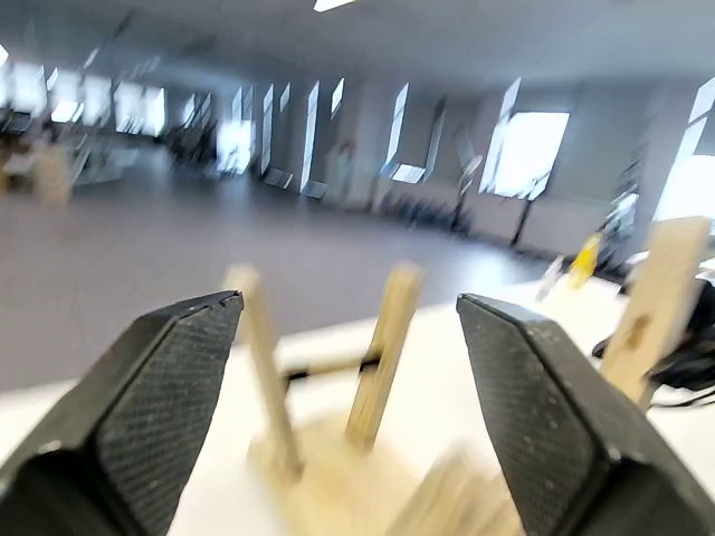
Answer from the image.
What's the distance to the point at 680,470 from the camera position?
Looks like 4.9 cm.
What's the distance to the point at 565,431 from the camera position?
Looks like 6.0 cm.
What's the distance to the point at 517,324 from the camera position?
Looks like 7.0 cm.
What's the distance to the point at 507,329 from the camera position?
Looks like 7.2 cm.
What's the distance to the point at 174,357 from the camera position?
Looks like 6.6 cm.
